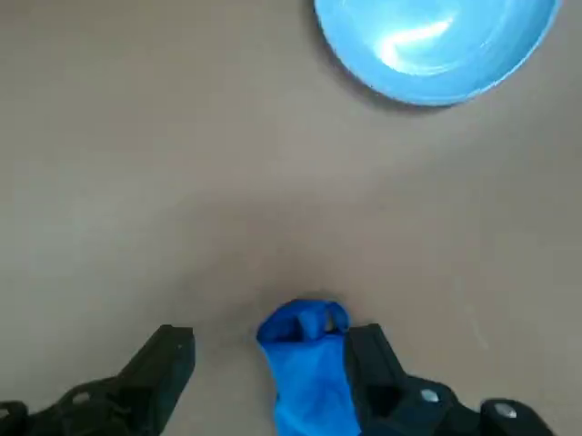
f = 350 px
Is it more than 0.5 metres from the camera to pixel (296, 161)?

no

Could you estimate how far the blue cloth at (307, 367) is from the camera? Give it in m.

0.299 metres

Estimate how far from the lens pixel (373, 204) is. Give it in m.

0.325 metres

What's the depth to pixel (407, 27)? Give it in m.

0.297 metres

Give me the range from the camera to pixel (165, 140). Give it in m.

0.312 metres

How much distance separates the camera from pixel (302, 318)? Give it in m.

0.310 metres

